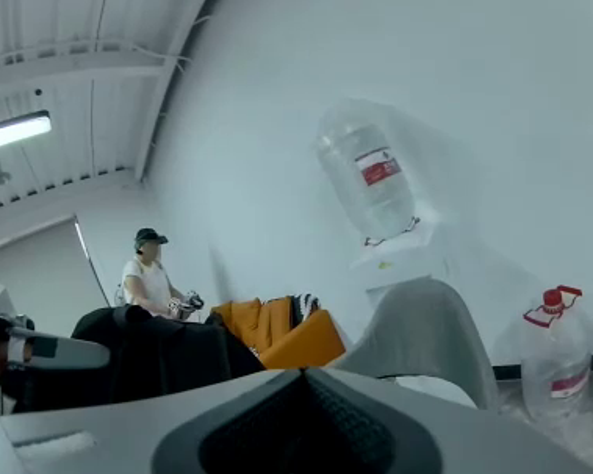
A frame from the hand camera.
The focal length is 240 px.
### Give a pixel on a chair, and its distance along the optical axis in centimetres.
[427, 324], 52cm

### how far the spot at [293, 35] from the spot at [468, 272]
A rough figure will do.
134cm

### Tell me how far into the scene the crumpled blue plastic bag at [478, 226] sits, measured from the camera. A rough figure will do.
not in the image

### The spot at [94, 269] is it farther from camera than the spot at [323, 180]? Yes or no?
yes

